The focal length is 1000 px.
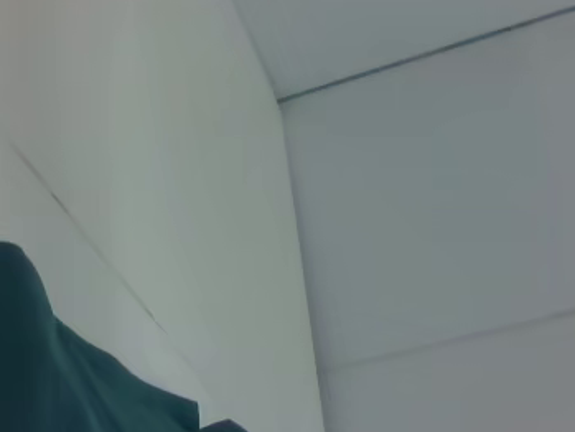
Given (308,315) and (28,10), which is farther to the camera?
(308,315)

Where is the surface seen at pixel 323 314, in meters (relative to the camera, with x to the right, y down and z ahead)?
(0.039, 0.107, 1.090)

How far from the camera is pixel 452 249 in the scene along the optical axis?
1.083m

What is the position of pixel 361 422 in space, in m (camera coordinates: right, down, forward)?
(0.074, 0.206, 0.998)

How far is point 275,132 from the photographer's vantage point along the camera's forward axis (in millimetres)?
1194

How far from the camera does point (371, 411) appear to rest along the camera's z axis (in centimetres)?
100.1

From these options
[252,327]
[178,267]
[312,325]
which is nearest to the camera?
[178,267]

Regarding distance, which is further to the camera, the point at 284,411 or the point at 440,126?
the point at 440,126

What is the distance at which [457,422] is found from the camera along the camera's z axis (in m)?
0.966

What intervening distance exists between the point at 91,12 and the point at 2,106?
7.35 inches

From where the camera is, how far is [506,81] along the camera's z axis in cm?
118.4

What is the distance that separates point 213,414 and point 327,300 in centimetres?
46.9

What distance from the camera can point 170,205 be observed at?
682mm

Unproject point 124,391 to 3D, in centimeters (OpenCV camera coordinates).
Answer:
(-8.1, 8.8, 49.4)

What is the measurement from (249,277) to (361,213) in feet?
1.021

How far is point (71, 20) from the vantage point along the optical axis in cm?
58.6

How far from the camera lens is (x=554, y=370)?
0.972m

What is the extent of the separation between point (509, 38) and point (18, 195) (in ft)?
2.886

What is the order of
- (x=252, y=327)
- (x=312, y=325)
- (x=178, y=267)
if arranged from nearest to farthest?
(x=178, y=267) < (x=252, y=327) < (x=312, y=325)

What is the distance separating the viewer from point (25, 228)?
1.451 ft

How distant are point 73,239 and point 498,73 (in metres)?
0.799

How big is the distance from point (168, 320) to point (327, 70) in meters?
0.690
